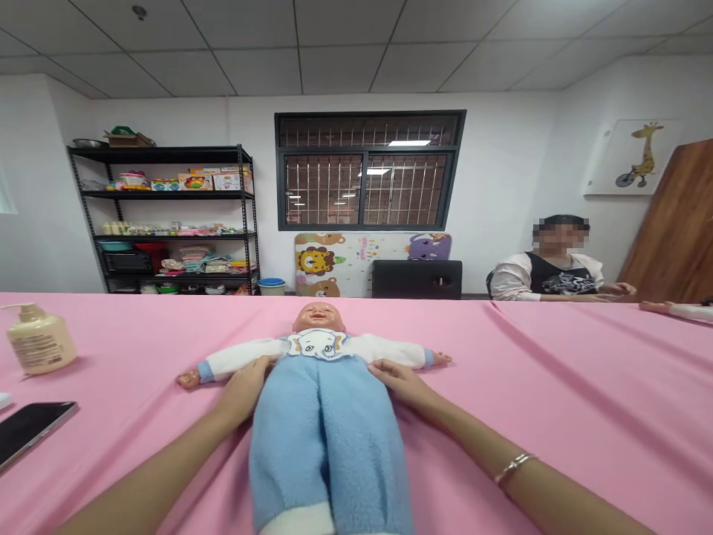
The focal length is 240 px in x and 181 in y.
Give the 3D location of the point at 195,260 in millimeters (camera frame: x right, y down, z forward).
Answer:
(-1632, -100, 2137)

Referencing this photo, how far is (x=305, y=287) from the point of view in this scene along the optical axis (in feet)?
7.844

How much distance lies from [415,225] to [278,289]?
176.2 cm

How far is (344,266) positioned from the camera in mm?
2451

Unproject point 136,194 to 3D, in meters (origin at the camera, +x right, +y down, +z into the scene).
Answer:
(-2.088, -0.935, 1.878)

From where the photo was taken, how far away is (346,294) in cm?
257.9

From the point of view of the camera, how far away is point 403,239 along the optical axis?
2614mm

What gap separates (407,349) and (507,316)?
0.444 m

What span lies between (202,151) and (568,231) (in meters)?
2.426

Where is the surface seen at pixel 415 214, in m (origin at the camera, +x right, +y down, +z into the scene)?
(0.630, -0.793, 2.872)

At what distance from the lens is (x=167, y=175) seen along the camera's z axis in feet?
6.160

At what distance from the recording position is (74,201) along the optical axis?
161.5cm

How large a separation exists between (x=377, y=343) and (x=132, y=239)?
2739mm

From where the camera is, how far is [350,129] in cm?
225.7

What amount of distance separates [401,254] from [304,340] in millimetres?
2342

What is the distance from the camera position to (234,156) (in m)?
1.686

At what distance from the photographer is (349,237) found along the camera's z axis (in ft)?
7.929

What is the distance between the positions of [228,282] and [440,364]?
217.2 cm
